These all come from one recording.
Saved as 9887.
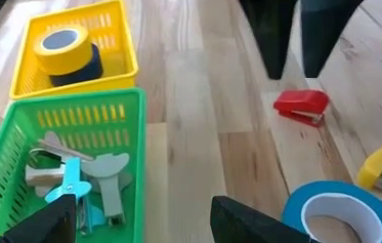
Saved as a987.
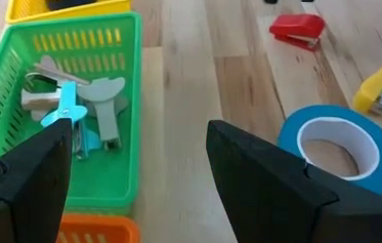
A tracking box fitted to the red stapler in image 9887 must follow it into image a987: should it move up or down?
up
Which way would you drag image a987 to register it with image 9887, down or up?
down
